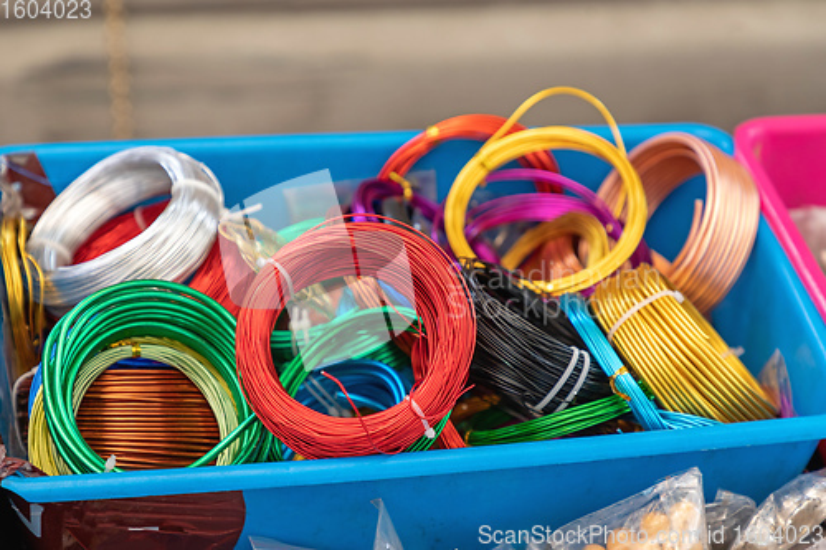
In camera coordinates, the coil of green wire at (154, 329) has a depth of 21.3 inches.
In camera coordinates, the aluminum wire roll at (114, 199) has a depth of 23.5 inches.
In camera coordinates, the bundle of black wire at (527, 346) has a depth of 20.9 inches.
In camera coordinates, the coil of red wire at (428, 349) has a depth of 20.8 inches.
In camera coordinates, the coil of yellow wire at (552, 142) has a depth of 23.6 inches.
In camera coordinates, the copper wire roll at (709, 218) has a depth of 22.9 inches.
